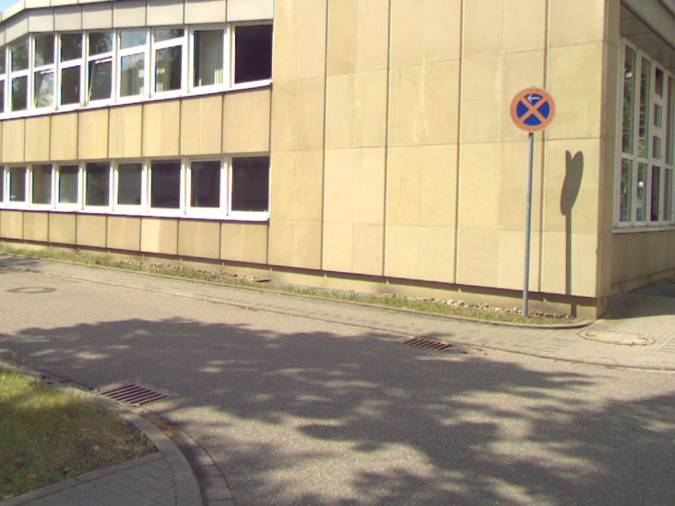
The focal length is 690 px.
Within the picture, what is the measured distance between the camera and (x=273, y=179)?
1299 centimetres

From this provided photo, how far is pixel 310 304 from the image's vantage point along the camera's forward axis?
415 inches

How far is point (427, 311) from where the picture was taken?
10138 millimetres

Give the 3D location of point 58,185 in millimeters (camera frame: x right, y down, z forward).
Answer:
(-7229, -1673, 17110)

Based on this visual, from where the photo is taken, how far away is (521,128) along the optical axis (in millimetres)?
10488

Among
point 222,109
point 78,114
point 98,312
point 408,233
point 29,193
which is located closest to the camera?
point 98,312

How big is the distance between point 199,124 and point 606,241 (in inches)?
307

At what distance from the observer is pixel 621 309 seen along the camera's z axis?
10.6 meters

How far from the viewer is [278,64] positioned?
12.8 meters

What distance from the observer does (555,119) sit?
10550mm

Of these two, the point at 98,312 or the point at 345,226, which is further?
the point at 345,226

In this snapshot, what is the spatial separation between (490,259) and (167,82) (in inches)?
387

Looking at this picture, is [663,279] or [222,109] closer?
[222,109]

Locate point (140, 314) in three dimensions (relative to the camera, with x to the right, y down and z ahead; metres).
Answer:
(-2.59, 0.79, 8.92)

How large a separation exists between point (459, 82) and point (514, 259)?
268 cm

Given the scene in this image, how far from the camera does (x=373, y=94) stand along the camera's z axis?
1179 centimetres

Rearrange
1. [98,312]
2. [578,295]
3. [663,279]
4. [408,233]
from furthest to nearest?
1. [663,279]
2. [408,233]
3. [578,295]
4. [98,312]

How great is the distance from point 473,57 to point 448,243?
2727 mm

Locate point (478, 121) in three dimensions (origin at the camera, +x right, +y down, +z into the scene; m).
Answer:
(2.05, -1.91, 10.88)

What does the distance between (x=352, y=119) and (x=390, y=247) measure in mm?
2205

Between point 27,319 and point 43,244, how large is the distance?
32.9 feet

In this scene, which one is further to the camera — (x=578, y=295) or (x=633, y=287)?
(x=633, y=287)

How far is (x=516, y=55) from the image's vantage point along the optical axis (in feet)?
34.5
